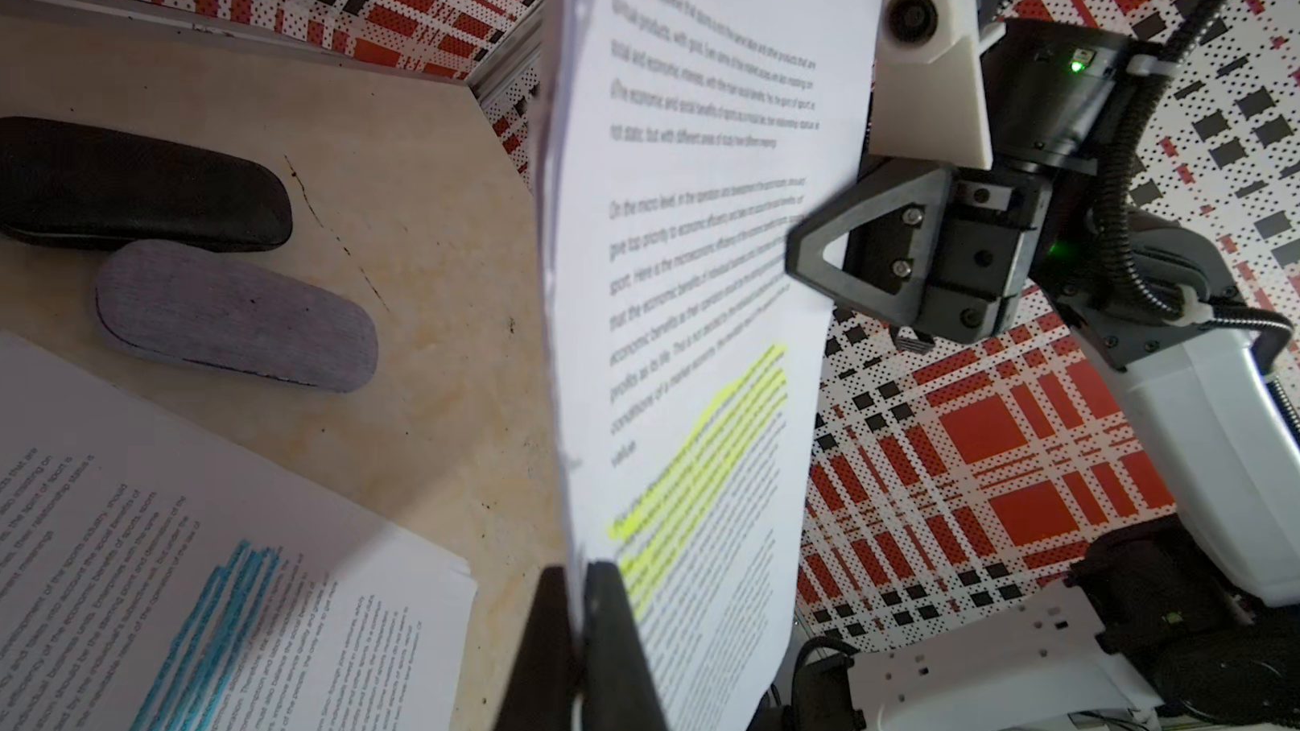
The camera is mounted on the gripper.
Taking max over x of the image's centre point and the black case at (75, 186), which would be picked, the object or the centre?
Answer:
The centre
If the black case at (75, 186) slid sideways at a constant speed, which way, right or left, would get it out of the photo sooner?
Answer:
Left
